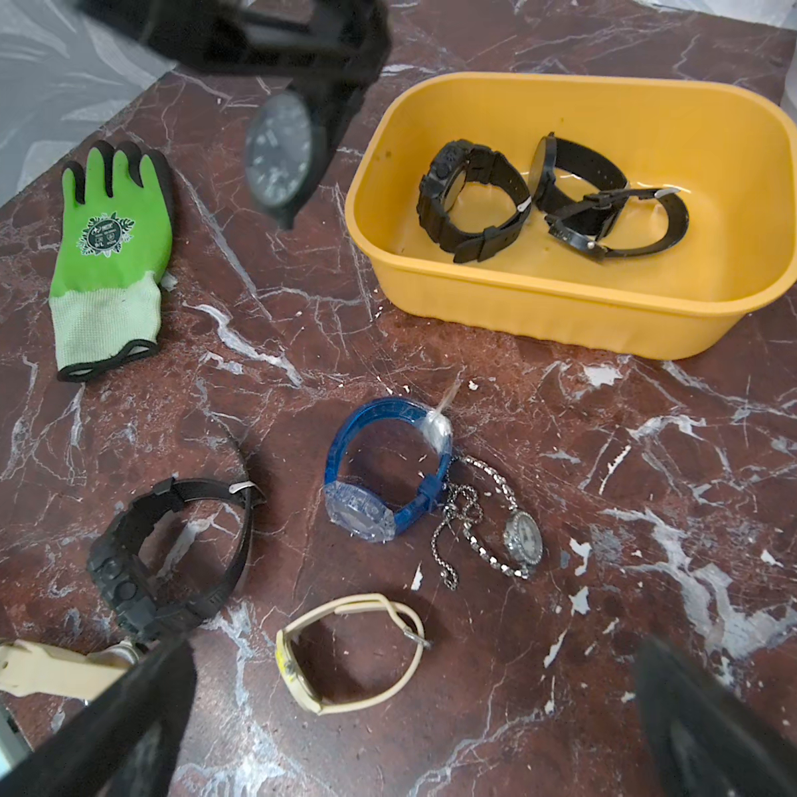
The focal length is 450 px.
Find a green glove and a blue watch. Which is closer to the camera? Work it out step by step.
Green glove: pixel (117, 200), depth: about 38.3 cm
Blue watch: pixel (356, 507), depth: about 22.4 cm
Compare the depths: 22.4 < 38.3
Answer: blue watch
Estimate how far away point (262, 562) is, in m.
0.256
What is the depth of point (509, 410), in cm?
27.5
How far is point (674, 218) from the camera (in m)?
0.294
